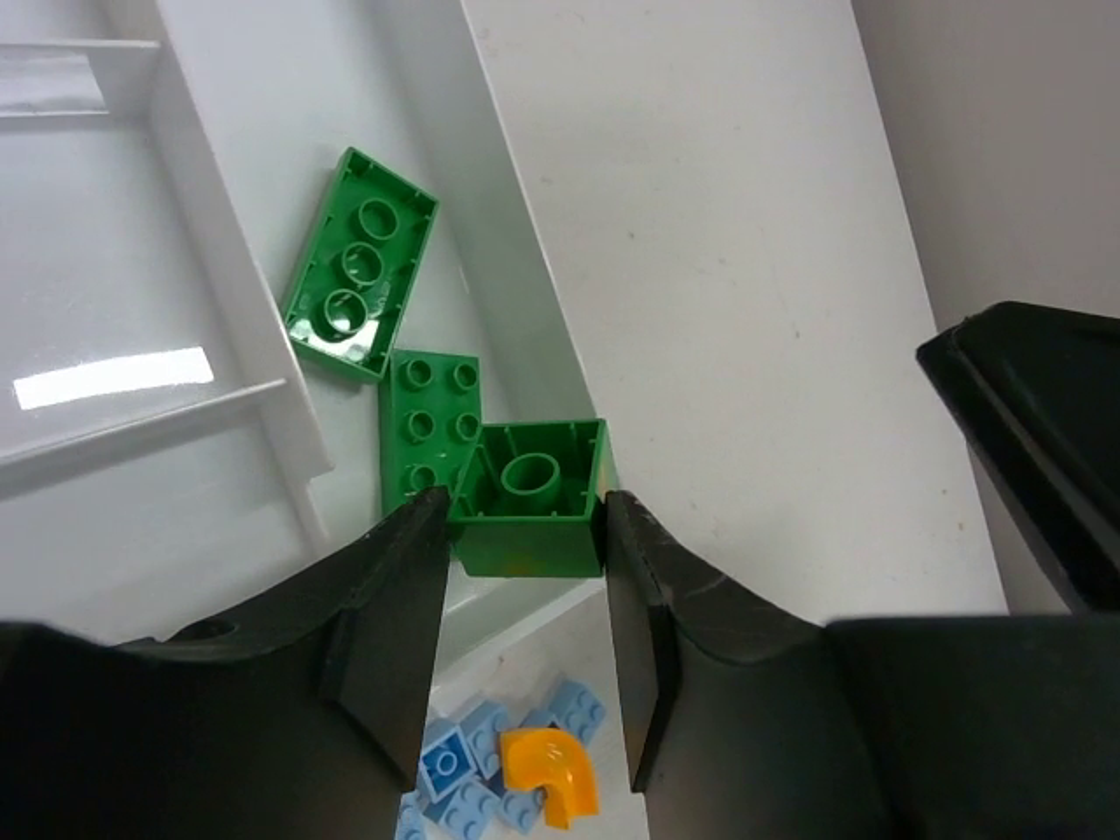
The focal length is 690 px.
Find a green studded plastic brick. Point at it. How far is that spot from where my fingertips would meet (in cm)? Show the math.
Where the fingertips would meet: pixel (536, 504), depth ≈ 14.9 cm
Green studded plastic brick: pixel (347, 298), depth ≈ 19.8 cm
Ahead = object depth - fingertip depth = 19.8 - 14.9 = 4.9 cm
Right of the fingertips ≈ -5.7 cm
Down from the fingertips ≈ -5.4 cm
Distance = √(ahead² + right² + down²) = √(4.9² + (-5.7)² + (-5.4)²) = 9.3 cm
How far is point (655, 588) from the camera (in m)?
0.094
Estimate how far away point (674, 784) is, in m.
0.084
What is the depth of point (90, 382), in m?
0.162
